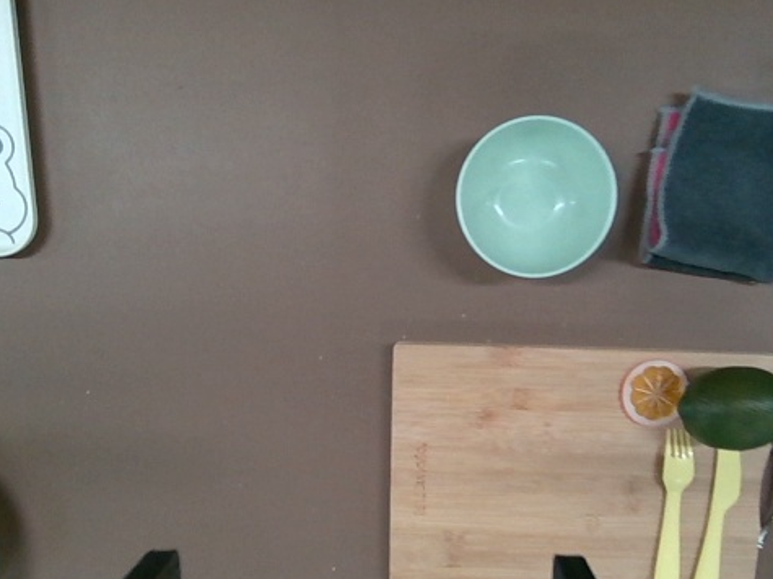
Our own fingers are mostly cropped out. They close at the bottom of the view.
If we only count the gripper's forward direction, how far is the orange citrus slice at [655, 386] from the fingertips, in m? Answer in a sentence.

For the fingertips to be even with the orange citrus slice at [655, 386], the arm must advance 0.365 m.

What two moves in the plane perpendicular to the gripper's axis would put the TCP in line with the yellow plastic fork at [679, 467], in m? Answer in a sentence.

Aligning the claw with the yellow plastic fork at [679, 467] in the gripper's own frame takes 0.241 m right and 0.091 m down.

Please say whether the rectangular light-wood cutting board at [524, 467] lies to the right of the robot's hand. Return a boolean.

true

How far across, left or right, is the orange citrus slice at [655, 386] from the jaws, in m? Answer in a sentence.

For the fingers to line up with the orange citrus slice at [655, 386], the hand should shift 0.218 m right.

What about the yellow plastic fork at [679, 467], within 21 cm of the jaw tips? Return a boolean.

false

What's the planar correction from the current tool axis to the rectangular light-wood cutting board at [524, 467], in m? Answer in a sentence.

The in-plane displacement from the gripper axis to the rectangular light-wood cutting board at [524, 467] amounts to 0.111 m right and 0.096 m down.

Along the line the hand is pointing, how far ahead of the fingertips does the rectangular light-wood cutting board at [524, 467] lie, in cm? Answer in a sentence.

In the pointing direction, the distance still to close between the jaws and the rectangular light-wood cutting board at [524, 467] is 37.9 cm.

